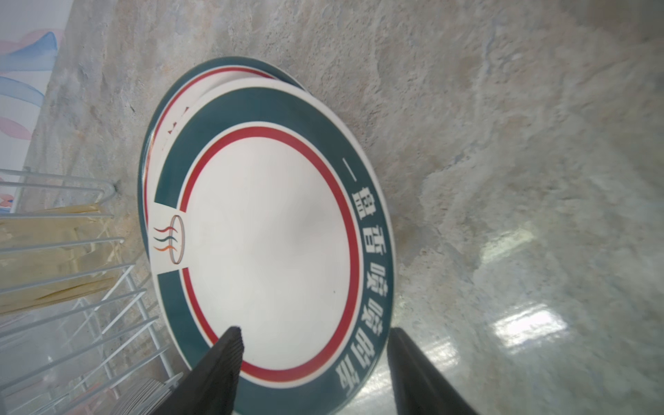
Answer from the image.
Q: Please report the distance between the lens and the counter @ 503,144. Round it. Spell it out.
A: Eleven centimetres.
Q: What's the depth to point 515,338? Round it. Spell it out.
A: Eleven centimetres.
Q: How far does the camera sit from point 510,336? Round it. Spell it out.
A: Twelve centimetres.
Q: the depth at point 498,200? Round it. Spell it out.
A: Eleven centimetres.
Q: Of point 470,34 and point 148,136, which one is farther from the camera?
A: Point 148,136.
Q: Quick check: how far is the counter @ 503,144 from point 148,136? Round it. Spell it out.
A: Twenty-two centimetres.
